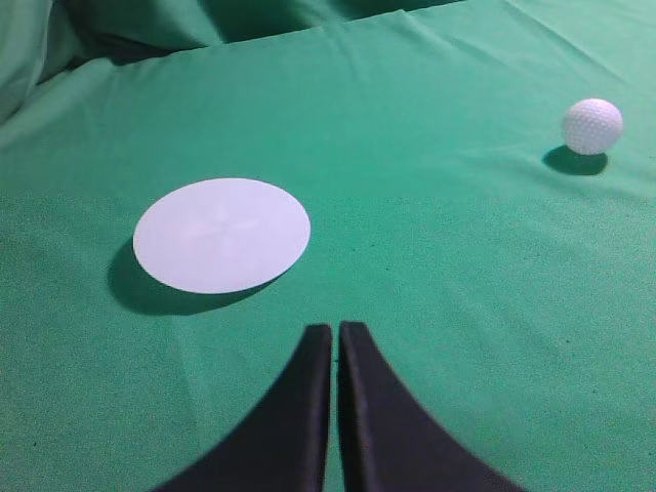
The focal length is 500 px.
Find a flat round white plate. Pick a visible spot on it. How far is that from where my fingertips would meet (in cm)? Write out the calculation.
Where the fingertips would meet: at (337, 361), depth ≈ 12.0 cm
Flat round white plate: at (222, 234), depth ≈ 34.8 cm
Forward = object depth − fingertip depth = 34.8 − 12.0 = 22.8 cm
Right of the fingertips ≈ -7.5 cm
Down from the fingertips ≈ -2.8 cm
Total distance = √(forward² + right² + down²) = √(22.8² + (-7.5)² + (-2.8)²) = 24.2 cm
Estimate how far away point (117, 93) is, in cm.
58.4
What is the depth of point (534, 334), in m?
0.265
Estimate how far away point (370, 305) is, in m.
0.292
